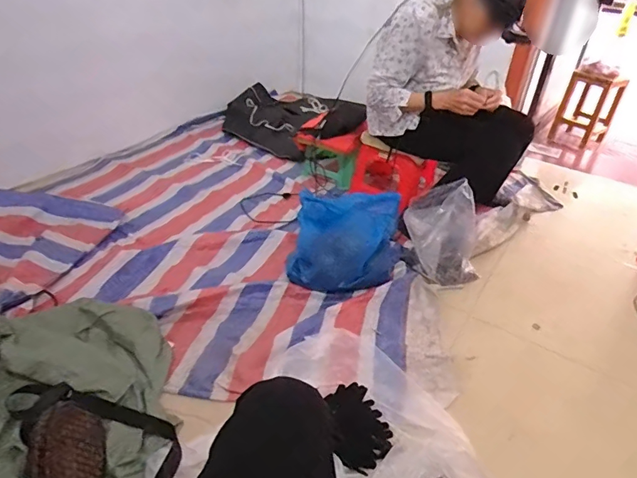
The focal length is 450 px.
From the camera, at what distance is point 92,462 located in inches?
35.63

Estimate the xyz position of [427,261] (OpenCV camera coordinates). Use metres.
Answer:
(0.367, 0.074, 1.503)

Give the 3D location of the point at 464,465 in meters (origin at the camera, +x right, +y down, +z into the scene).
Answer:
(0.303, 0.468, 0.923)

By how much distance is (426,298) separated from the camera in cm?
143.5

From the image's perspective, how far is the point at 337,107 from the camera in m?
1.922

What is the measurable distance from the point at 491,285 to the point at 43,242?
1639 mm

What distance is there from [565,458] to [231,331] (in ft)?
3.014

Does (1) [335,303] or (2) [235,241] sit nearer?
(1) [335,303]

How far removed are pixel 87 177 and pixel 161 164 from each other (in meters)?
0.388

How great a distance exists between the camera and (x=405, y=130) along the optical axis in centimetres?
163.1

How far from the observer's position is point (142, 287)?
1.535 m

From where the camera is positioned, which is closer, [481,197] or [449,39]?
[449,39]

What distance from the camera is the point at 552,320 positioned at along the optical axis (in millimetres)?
1412

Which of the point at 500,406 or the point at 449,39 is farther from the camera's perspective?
the point at 449,39

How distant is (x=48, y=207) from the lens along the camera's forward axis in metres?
1.872

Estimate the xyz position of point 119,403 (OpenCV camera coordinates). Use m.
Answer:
(-0.451, 0.374, 1.064)

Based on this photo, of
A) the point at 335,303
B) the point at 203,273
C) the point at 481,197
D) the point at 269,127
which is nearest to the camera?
the point at 335,303

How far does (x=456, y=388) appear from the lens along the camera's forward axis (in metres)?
1.176

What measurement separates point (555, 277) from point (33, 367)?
1.590m

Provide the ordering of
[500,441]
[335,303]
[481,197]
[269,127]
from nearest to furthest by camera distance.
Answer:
[500,441]
[335,303]
[481,197]
[269,127]

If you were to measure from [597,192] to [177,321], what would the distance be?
2.039 metres

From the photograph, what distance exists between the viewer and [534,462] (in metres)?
1.080

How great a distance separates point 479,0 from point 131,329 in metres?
1.400
